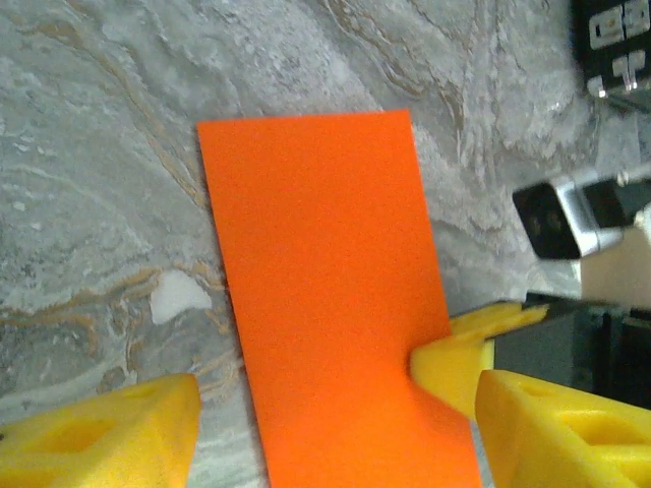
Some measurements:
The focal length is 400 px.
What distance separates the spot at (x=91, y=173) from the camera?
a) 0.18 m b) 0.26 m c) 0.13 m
c
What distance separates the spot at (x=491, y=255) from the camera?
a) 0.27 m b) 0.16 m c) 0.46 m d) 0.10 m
a
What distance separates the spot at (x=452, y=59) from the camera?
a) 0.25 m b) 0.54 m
a
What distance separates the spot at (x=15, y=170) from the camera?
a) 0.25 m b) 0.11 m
b
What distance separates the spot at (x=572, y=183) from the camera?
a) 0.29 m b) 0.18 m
b
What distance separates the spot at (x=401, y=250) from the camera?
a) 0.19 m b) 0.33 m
a
